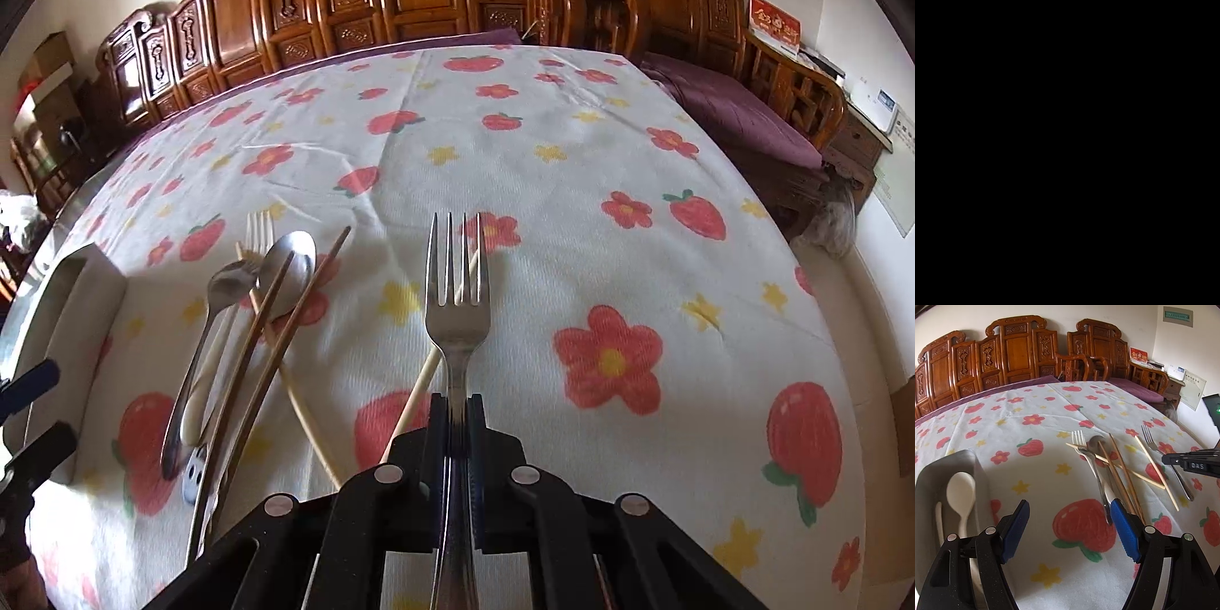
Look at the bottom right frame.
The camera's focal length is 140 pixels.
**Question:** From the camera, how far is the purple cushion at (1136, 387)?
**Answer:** ~1025 mm

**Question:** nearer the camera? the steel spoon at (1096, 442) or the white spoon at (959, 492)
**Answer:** The white spoon

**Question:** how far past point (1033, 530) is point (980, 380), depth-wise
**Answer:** ~747 mm

